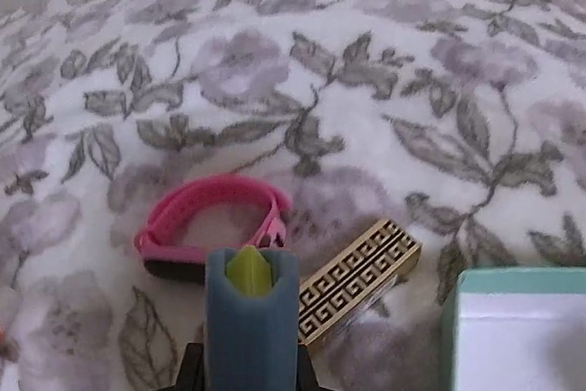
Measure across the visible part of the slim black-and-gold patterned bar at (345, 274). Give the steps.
True span ≈ 2.0 cm
Endpoints: (333, 259), (367, 302)
Span in the image = √((367 - 333)² + (302 - 259)²) = 55 px
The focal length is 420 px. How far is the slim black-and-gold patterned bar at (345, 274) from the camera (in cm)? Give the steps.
Depth = focal length · true span / span in the image = 420 · 2.0 / 55 = 15.3 cm
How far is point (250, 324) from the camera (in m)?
0.080
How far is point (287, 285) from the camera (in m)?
0.083
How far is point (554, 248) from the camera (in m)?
0.145
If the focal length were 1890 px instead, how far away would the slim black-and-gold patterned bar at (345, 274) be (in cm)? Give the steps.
Depth = focal length · true span / span in the image = 1890 · 2.0 / 55 = 68.7 cm
